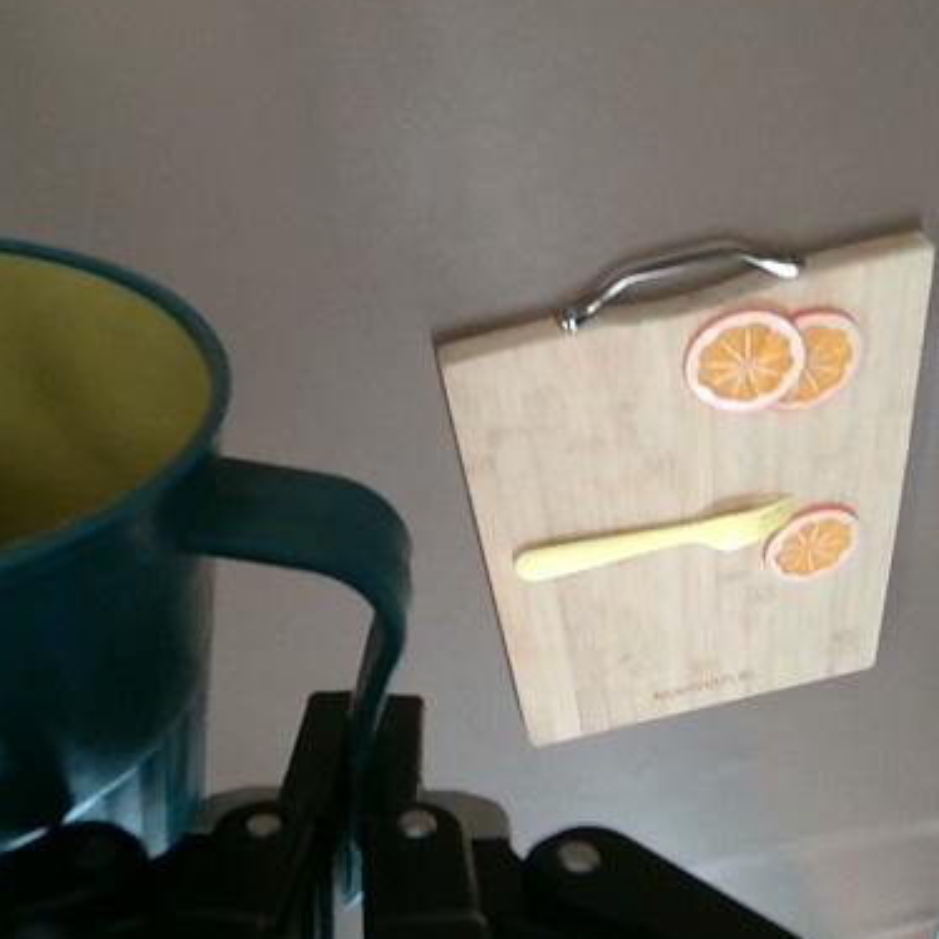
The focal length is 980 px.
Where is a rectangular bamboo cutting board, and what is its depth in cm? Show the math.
Position in the image: (586, 435)
Endpoints: (480, 544), (908, 443)
Size in the image = √((908 - 480)² + (544 - 443)²) = 440 px
Physical size ≈ 24.0 cm
Distance from the camera = focal length · physical size / size in the image = 980 · 24.0 / 440 = 53.5 cm
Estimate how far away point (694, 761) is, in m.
0.73
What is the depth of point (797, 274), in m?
0.46
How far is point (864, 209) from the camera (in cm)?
45.3
